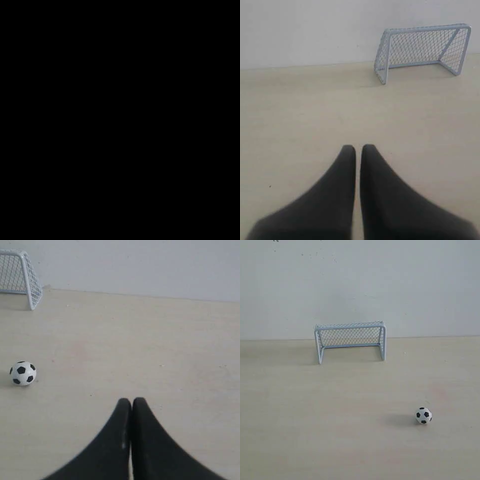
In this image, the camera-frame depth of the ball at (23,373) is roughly 14 inches.
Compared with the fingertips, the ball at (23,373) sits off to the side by 6 inches to the left.
